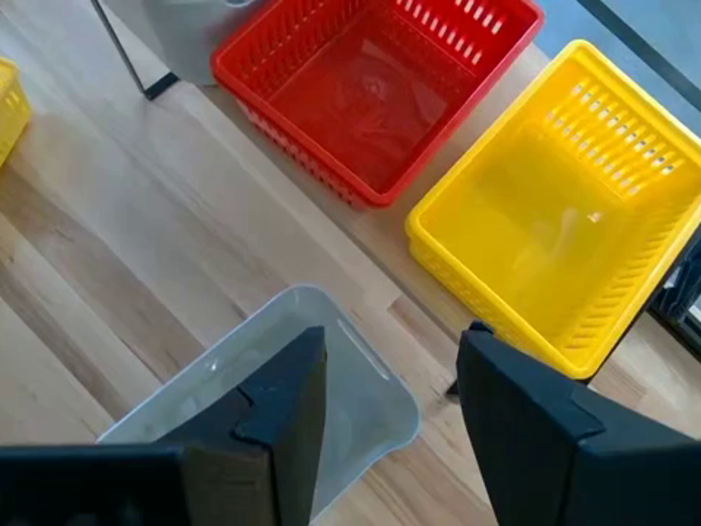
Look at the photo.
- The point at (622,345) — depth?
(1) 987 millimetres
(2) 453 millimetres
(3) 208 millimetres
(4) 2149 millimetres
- 2
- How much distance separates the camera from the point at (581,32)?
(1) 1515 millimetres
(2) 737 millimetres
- 1
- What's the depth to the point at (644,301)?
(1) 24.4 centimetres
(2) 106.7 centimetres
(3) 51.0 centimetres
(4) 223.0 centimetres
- 1
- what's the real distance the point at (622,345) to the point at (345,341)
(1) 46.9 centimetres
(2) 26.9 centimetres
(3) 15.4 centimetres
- 2
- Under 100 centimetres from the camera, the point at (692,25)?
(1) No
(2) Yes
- 1
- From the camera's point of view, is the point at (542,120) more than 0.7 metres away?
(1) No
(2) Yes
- 1
